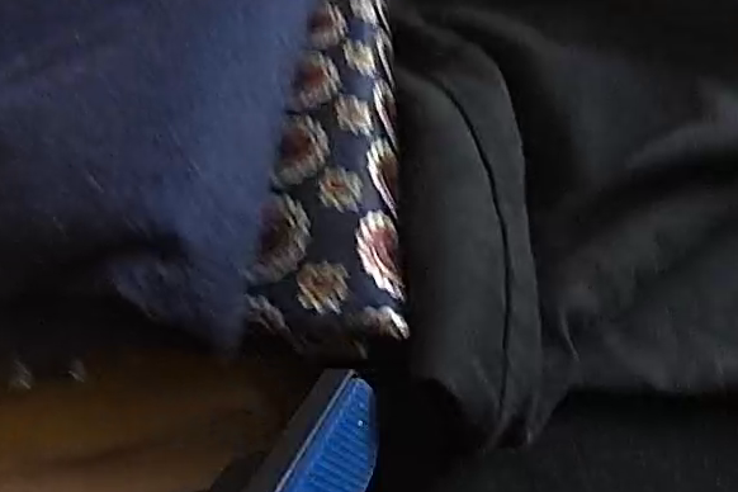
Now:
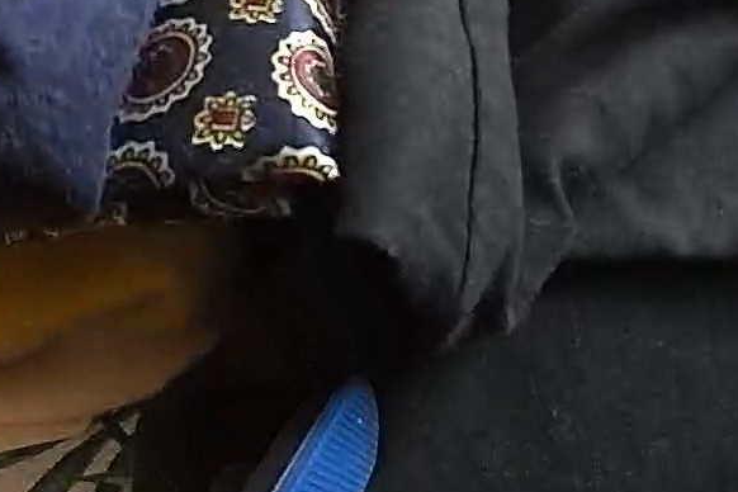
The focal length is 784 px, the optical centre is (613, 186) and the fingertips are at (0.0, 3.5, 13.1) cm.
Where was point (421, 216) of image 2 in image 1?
[474, 365]
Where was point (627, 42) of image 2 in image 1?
[621, 212]
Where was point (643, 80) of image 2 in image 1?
[633, 244]
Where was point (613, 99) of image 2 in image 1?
[607, 260]
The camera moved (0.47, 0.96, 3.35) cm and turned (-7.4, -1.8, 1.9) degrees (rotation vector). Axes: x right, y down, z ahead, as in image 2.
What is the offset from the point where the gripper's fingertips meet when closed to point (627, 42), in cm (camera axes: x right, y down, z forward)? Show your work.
In image 1: (621, 212)
Lens distortion: small
Corrected for the turn = (621, 212) rotated by (7.4, 1.8, -1.9) degrees = (645, 110)
Shift in y = 110 − 42 = 68 px
Pixels from centre = 110 − 186 = -76 px
Depth = (focal length × move down − pixels from centre × move ahead) ÷ shift = (784 × 0.96 − (-76) × 3.35) ÷ 68 = (752.64 − (-254.6)) ÷ 68 = 1007.24 ÷ 68 = 14.8 cm
Right of the camera = (x − centre x) × depth ÷ focal length = (627 − 613) × 14.8 ÷ 784 = 0.3 cm
Down from the camera = (y − centre y) × depth ÷ focal length = (42 − 186) × 14.8 ÷ 784 = -2.7 cm
Offset = (right, down, depth) − fingertips = (0.3, -2.7, 14.8) − (0.0, 3.5, 13.1) = (0.3, -6.2, 1.7) cm
Would the fingertips close on that exact spot? no
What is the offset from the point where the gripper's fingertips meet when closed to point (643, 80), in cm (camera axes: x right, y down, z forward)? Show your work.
In image 1: (633, 244)
Lens distortion: small
Corrected for the turn = (633, 244) rotated by (7.4, 1.8, -1.9) degrees = (658, 142)
Shift in y = 142 − 80 = 62 px
Pixels from centre = 142 − 186 = -44 px
Depth = (focal length × move down − pixels from centre × move ahead) ÷ shift = (784 × 0.96 − (-44) × 3.35) ÷ 62 = (752.64 − (-147.4)) ÷ 62 = 900.04 ÷ 62 = 14.5 cm
Right of the camera = (x − centre x) × depth ÷ focal length = (643 − 613) × 14.5 ÷ 784 = 0.6 cm
Down from the camera = (y − centre y) × depth ÷ focal length = (80 − 186) × 14.5 ÷ 784 = -2.0 cm
Offset = (right, down, depth) − fingertips = (0.6, -2.0, 14.5) − (0.0, 3.5, 13.1) = (0.6, -5.5, 1.4) cm
Would the fingertips close on that exact spot? no
